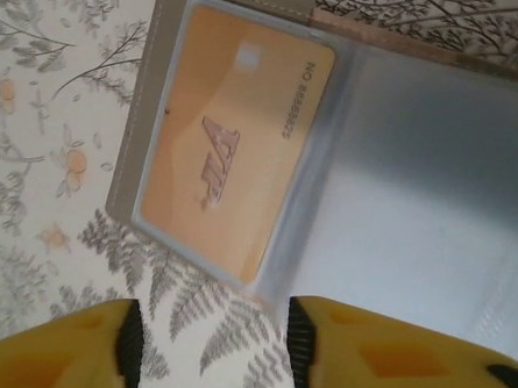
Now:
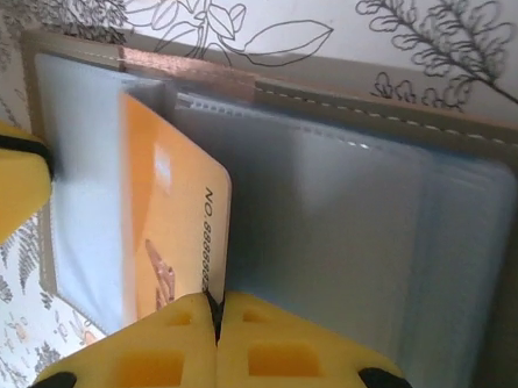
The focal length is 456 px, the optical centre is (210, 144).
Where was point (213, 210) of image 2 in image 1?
moved
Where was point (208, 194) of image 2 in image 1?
moved
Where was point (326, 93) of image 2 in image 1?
moved
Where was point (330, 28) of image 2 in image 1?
moved
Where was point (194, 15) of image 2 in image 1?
moved
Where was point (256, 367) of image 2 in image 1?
on the gripper
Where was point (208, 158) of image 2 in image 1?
moved
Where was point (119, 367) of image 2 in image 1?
on the gripper
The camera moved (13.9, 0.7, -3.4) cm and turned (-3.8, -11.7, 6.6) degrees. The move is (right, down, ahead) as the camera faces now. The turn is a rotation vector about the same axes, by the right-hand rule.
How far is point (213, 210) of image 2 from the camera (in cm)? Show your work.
In image 1: it moved, so can't triangulate
Depth by eye ≈ 9.2 cm
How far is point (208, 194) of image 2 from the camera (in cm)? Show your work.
In image 1: it moved, so can't triangulate
Depth by eye ≈ 9.3 cm
